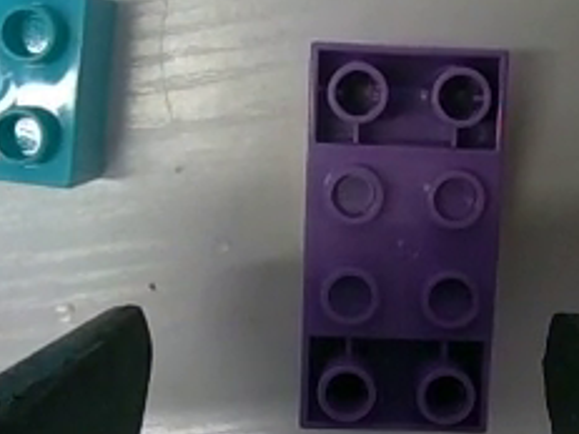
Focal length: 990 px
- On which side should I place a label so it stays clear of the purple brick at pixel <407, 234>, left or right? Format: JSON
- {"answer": "left"}
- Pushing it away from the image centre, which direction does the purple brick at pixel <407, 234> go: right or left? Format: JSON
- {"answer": "right"}
